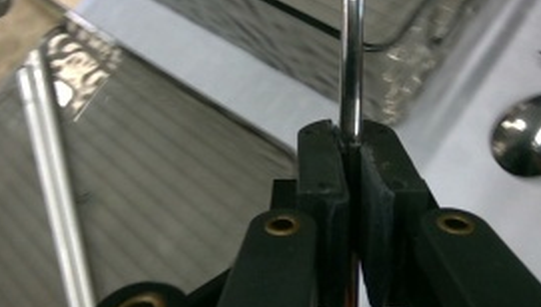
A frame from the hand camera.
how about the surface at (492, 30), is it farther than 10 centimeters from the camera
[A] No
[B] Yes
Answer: [B]
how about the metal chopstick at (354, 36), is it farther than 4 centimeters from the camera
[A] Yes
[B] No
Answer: [A]
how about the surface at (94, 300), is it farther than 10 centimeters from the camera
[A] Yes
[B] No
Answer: [A]
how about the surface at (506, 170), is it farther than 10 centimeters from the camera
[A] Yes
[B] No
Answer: [A]
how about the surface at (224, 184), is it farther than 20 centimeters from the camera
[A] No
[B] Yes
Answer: [B]
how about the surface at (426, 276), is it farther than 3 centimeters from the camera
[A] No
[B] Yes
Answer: [B]
